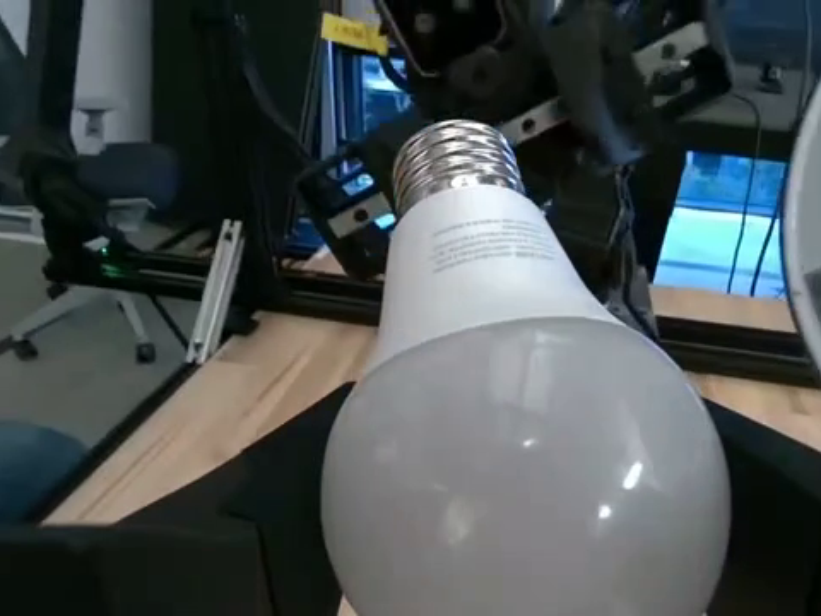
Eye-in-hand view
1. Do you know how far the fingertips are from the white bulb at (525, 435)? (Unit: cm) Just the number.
3.9
